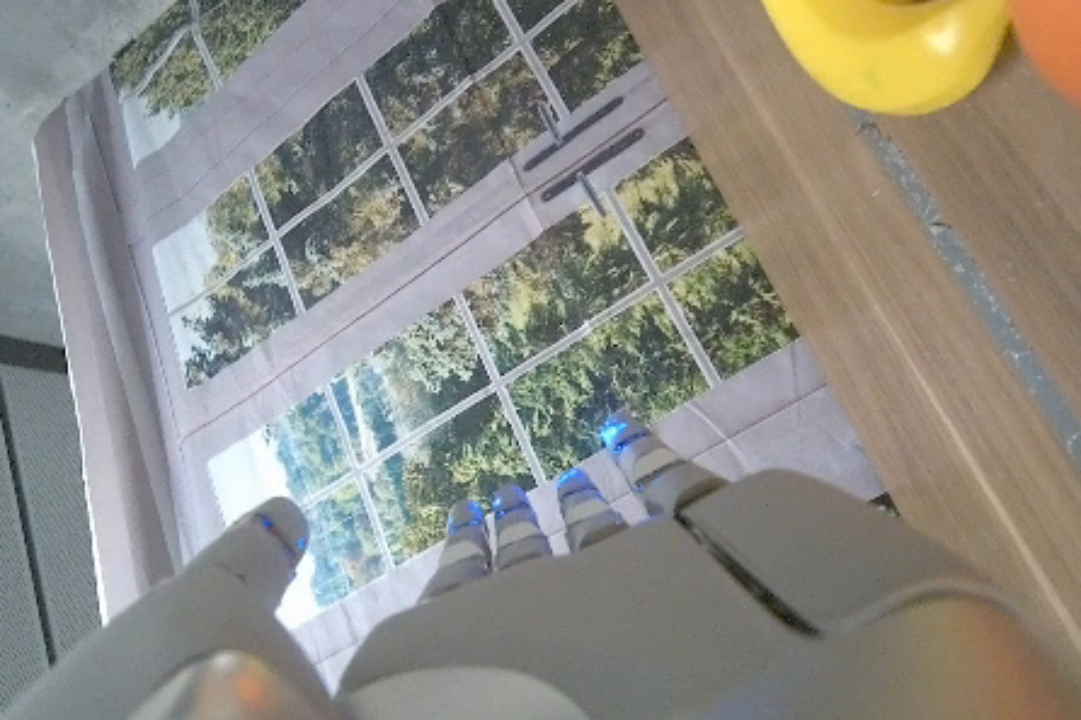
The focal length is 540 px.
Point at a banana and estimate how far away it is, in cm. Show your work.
Pixel: (881, 32)
Edges: (786, 44), (1004, 44)
Apparent size = 1004 − 786 = 218 px
True size ≈ 8.2 cm
Distance = focal length × true size / apparent size = 540 × 8.2 / 218 = 20.3 cm
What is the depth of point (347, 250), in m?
0.694
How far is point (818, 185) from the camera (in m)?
0.355
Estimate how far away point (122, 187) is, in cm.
85.7
